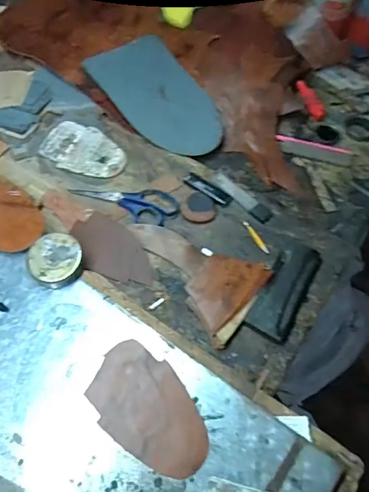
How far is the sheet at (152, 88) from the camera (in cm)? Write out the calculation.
Edges: (115, 48), (208, 154)
Real span across the line of sight ≈ 25.6 cm
Span in pixels = √((208 - 115)² + (154 - 48)²) = 141 px
Focal length ≈ 430 px
Depth = focal length · real span / span in pixels = 430 · 25.6 / 141 = 78.1 cm
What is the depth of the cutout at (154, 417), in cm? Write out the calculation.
Edges: (104, 356), (206, 458)
Real span across the line of sight ≈ 17.0 cm
Span in pixels = √((206 - 104)² + (458 - 356)²) = 144 px
Depth = focal length · real span / span in pixels = 430 · 17.0 / 144 = 50.8 cm
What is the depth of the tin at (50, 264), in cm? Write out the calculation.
Edges: (25, 260), (82, 260)
Real span across the line of sight ≈ 7.9 cm
Span in pixels = 82 - 25 = 57 px
Depth = focal length · real span / span in pixels = 430 · 7.9 / 57 = 59.6 cm
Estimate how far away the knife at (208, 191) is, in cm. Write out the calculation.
Edges: (186, 175), (229, 203)
Real span across the line of sight ≈ 8.2 cm
Span in pixels = √((229 - 186)² + (203 - 175)²) = 51 px
Depth = focal length · real span / span in pixels = 430 · 8.2 / 51 = 69.1 cm
